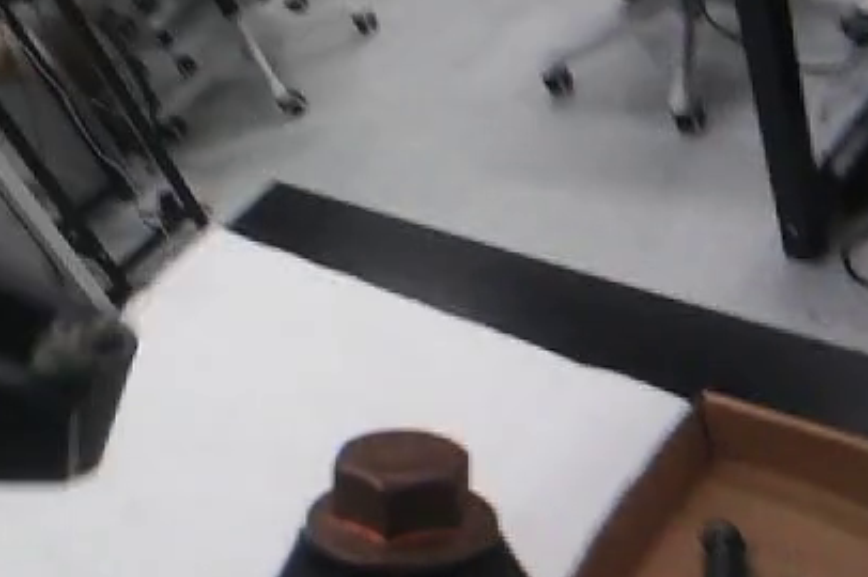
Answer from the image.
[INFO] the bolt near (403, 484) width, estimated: 0.5 inches
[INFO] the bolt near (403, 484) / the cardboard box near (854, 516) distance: 19.3 inches
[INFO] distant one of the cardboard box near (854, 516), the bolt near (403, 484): the cardboard box
